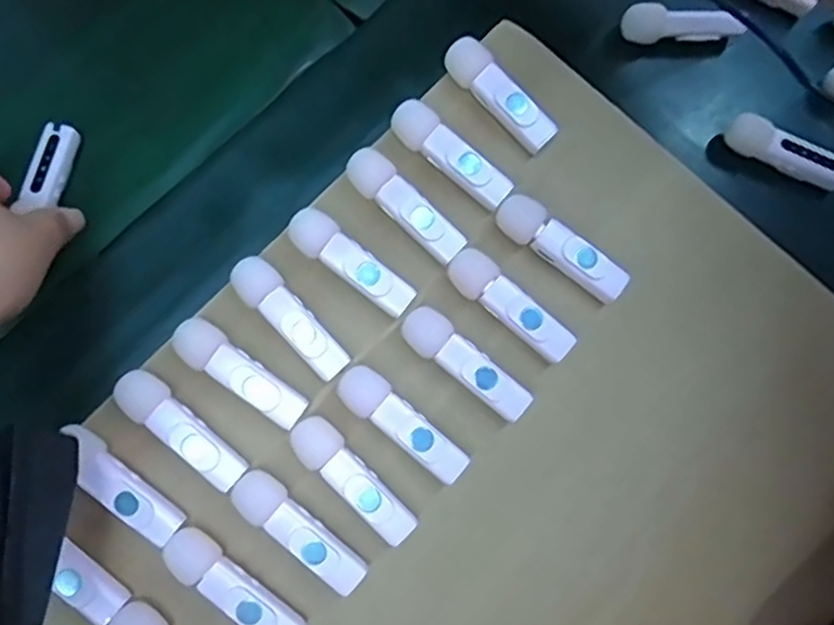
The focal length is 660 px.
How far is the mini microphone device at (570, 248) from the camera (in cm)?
30.5
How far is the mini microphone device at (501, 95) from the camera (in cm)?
31.6
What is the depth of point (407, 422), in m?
0.280
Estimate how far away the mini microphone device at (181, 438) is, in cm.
28.1
